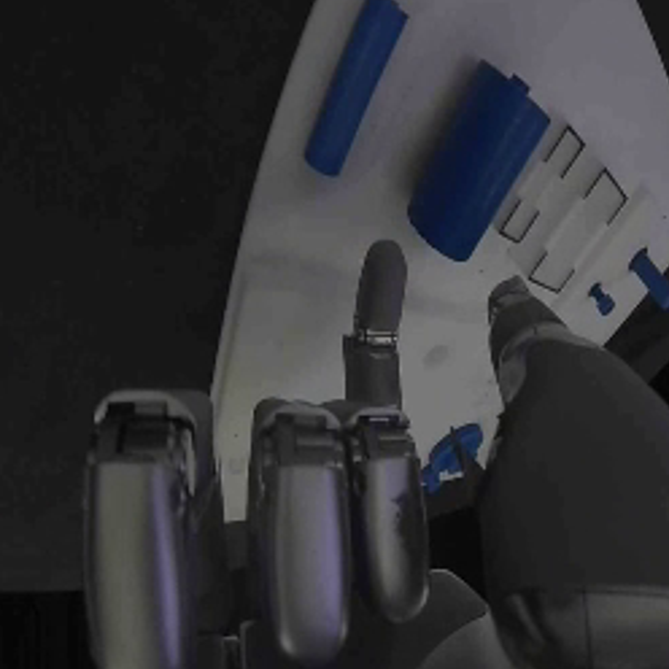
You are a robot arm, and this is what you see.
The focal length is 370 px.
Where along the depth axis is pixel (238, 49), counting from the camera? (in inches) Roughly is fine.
~4 in
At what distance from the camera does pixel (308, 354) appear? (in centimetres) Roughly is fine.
~20 cm
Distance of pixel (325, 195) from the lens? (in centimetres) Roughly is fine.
~15 cm
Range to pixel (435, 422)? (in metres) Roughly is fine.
~0.30 m
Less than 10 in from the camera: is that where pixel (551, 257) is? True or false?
true
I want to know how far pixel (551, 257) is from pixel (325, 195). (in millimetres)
~131 mm
